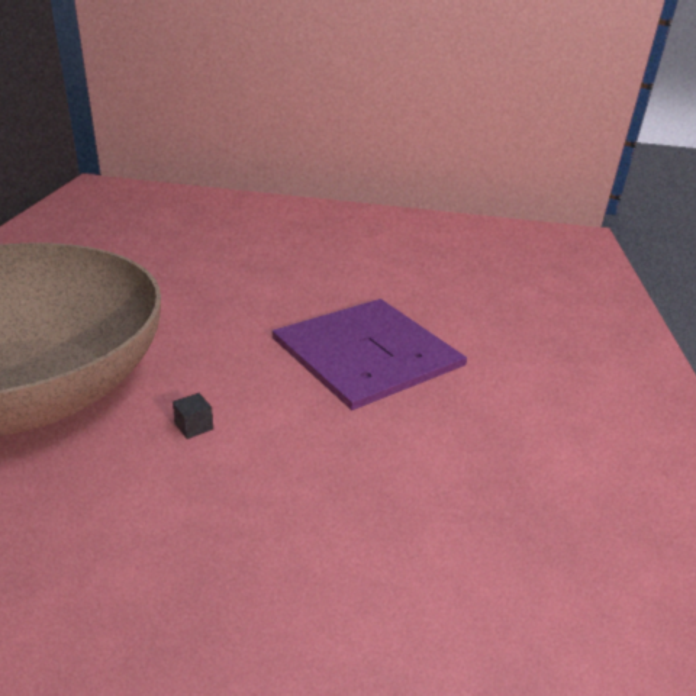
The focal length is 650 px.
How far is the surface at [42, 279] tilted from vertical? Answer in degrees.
around 31°
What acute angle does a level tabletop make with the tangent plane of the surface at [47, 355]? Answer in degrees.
around 0°
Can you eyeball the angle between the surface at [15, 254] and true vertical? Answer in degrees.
around 8°
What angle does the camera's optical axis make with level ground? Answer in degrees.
around 32°
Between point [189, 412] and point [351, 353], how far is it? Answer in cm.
around 17.6 cm
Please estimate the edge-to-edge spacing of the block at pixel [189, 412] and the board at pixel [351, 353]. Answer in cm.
around 11.1 cm
